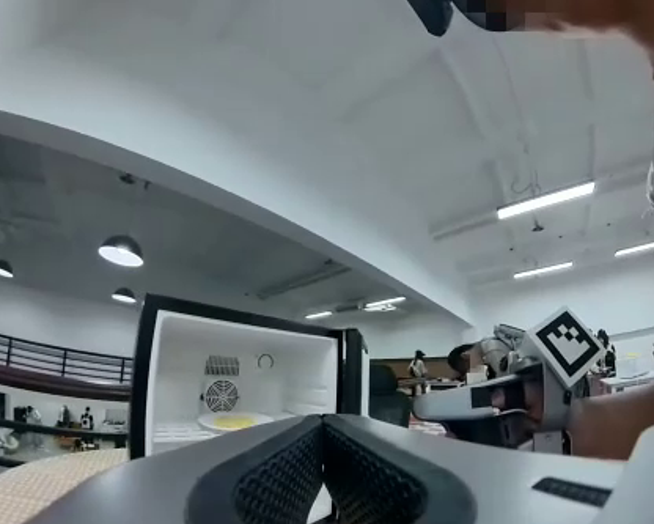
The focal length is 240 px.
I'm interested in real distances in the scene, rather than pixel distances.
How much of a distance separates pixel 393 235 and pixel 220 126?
7.177 feet

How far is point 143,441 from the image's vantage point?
0.211 m

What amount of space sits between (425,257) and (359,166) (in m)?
1.739

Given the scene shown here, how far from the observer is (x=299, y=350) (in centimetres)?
56.0

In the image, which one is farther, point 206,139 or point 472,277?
point 472,277

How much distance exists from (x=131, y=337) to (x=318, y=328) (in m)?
5.938

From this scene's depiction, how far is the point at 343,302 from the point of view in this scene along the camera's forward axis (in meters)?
5.812

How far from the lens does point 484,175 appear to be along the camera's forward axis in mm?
2986

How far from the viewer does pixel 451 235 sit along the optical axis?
3.952 meters

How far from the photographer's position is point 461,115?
2.340 m

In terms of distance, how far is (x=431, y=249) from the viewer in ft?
12.773

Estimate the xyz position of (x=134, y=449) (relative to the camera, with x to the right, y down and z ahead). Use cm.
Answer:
(-25.7, 23.6, 19.8)

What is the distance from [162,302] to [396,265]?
104.87 inches

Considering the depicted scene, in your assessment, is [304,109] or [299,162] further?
[304,109]

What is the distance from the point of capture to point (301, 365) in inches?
22.39

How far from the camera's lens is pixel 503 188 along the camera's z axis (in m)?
3.099

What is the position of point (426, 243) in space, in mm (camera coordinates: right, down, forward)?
(1637, -339, 3792)

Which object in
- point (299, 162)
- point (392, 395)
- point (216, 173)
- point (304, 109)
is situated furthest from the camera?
point (304, 109)

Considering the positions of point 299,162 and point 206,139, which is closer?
point 206,139

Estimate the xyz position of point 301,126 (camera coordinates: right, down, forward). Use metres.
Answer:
(-0.244, -1.329, 2.219)

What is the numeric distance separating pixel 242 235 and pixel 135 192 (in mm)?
1567

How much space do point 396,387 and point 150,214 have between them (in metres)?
3.626

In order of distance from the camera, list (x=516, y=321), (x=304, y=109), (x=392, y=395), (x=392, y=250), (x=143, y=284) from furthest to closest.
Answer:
(x=516, y=321) > (x=143, y=284) > (x=392, y=250) > (x=304, y=109) > (x=392, y=395)
